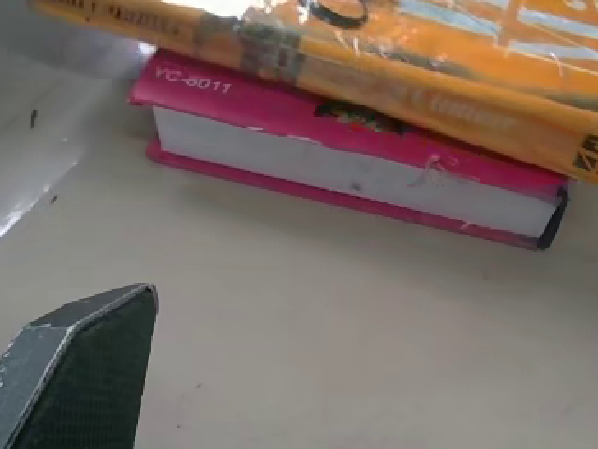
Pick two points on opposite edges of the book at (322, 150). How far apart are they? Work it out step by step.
Physical span: about 15.9 cm
Opposite edges: (132, 98), (561, 217)
Apparent span = sqrt((561 - 132)^2 + (217 - 98)^2) = 445 px
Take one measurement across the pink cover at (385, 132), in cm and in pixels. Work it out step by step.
Physical span: about 14.9 cm
Opposite edges: (141, 75), (549, 171)
Apparent span = sqrt((549 - 141)^2 + (171 - 75)^2) = 419 px
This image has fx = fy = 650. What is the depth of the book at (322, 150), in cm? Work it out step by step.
Depth = focal length * physical span / apparent span = 650 * 15.9 / 445 = 23.2 cm
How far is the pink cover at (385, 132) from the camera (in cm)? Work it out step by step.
Depth = focal length * physical span / apparent span = 650 * 14.9 / 419 = 23.1 cm
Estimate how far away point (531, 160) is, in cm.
21.3
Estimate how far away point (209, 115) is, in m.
0.23
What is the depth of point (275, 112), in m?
0.23
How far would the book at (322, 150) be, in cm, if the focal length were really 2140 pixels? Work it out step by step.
Depth = focal length * physical span / apparent span = 2140 * 15.9 / 445 = 76.5 cm
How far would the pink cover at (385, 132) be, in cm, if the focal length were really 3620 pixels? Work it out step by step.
Depth = focal length * physical span / apparent span = 3620 * 14.9 / 419 = 128.7 cm
